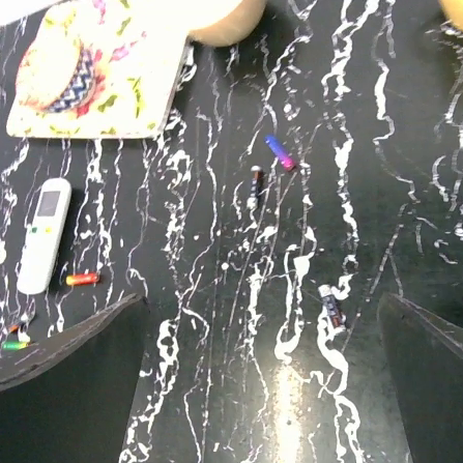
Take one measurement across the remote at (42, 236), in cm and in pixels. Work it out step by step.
Physical span ≈ 14.7 cm
Edges: (29, 294), (57, 179)
Span in the image = √((57 - 29)² + (294 - 179)²) = 118 px
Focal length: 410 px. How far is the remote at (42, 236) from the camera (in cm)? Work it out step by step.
Depth = focal length · physical span / span in the image = 410 · 14.7 / 118 = 51.1 cm
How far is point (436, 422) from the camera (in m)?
0.100
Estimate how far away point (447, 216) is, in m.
0.326
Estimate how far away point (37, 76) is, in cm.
50.7
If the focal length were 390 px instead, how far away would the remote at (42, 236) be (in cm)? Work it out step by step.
Depth = focal length · physical span / span in the image = 390 · 14.7 / 118 = 48.6 cm
